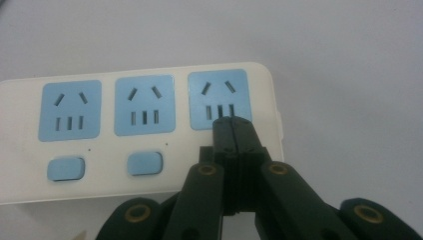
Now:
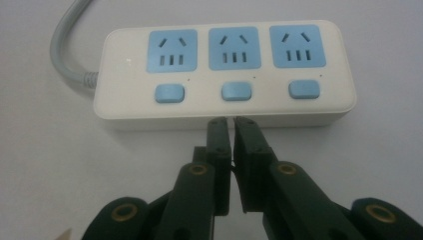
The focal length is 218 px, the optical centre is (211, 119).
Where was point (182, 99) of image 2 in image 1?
[81, 175]
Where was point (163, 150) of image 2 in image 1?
[79, 218]
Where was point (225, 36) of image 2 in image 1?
[135, 88]
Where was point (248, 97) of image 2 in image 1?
[159, 170]
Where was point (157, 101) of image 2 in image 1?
[51, 179]
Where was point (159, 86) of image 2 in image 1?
[54, 159]
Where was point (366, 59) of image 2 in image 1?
[310, 95]
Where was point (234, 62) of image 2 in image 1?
[144, 124]
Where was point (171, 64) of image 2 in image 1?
[68, 129]
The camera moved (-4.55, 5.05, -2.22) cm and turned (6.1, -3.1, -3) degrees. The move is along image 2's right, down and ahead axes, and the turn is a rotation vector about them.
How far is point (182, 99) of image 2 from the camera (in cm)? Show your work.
In image 1: (81, 175)
Lens distortion: small
Without the rotation = (81, 175) rotated by (-6.1, 3.1, 3) degrees = (89, 192)
Parallax in x = 89 − 182 = -93 px
Pixels from centre = 89 − 211 = -122 px
Depth = (focal length × move right − pixels from centre × move ahead) ÷ parallax = (218 × (-4.55) − (-122) × (-2.22)) ÷ (-93) = (-991.9 − 270.84) ÷ (-93) = -1262.74 ÷ (-93) = 13.6 cm
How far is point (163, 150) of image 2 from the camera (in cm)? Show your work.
In image 1: (79, 218)
Lens distortion: small
Without the rotation = (79, 218) rotated by (-6.1, 3.1, 3) degrees = (82, 237)
Parallax in y = 237 − 150 = 87 px
Pixels from centre = 237 − 119 = 118 px
Depth = (focal length × move down − pixels from centre × move ahead) ÷ parallax = (218 × 5.05 − 118 × (-2.22)) ÷ 87 = (1100.9 − (-261.96)) ÷ 87 = 1362.86 ÷ 87 = 15.7 cm
